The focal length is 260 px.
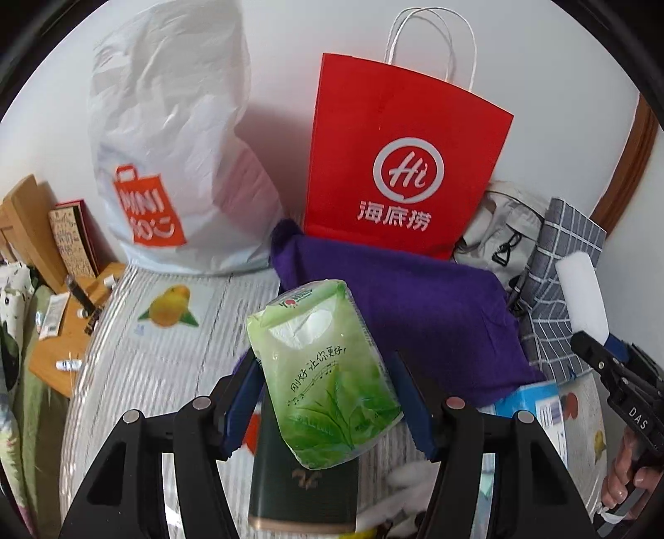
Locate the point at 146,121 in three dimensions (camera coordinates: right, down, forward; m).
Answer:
(-0.147, -0.135, 0.134)

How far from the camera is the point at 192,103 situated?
141 millimetres

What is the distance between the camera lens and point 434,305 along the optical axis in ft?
1.113

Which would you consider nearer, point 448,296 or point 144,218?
point 144,218

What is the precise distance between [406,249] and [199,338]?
0.297 meters

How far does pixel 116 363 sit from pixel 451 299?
46.3 centimetres

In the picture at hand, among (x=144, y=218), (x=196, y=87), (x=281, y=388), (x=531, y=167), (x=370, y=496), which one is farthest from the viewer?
(x=531, y=167)

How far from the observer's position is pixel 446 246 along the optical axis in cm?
34.5

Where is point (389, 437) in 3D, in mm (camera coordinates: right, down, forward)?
(64, 155, 226)

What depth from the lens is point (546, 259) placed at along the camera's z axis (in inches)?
10.64

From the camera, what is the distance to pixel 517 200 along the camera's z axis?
284mm

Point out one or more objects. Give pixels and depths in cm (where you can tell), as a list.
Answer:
- green tissue pack [324,373]: 9.7 cm
- fruit-print tablecloth [166,353]: 24.3 cm
- white plastic bag [174,145]: 15.8 cm
- purple towel [415,311]: 32.9 cm
- dark green box [307,481]: 14.4 cm
- sponge [583,290]

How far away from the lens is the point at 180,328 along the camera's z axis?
0.264 m

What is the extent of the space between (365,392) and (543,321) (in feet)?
1.510

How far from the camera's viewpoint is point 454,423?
0.211 ft

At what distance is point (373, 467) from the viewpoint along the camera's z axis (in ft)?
0.672

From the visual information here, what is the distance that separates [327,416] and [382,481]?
0.183 metres

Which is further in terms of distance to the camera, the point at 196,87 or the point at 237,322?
the point at 237,322
